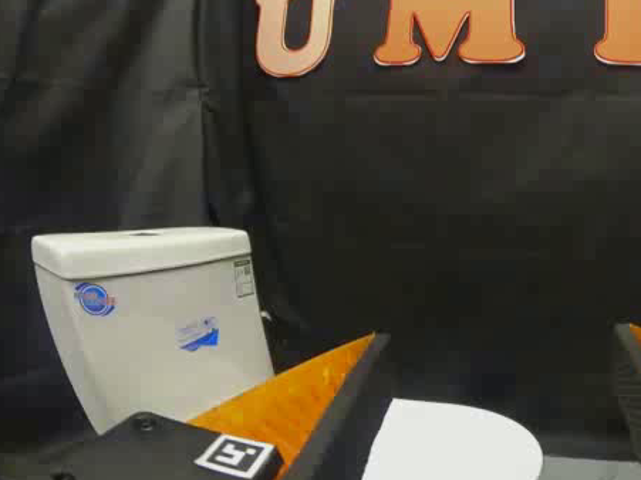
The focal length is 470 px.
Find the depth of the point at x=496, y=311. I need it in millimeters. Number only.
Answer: 1041
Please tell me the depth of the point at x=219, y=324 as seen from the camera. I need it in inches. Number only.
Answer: 27.3
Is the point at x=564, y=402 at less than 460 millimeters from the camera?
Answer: No
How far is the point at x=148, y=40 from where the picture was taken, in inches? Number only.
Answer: 51.9
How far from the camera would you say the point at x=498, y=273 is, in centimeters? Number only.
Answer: 101.9
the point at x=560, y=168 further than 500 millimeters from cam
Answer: Yes
